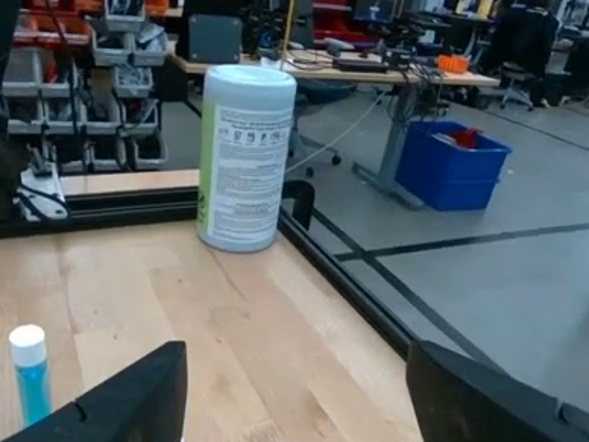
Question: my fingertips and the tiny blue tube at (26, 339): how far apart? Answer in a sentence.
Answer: Distance is 27.5 centimeters.

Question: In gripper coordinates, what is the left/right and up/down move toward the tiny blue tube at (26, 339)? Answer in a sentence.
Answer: It's 16.3 centimeters left and 10.1 centimeters down in the gripper's frame.

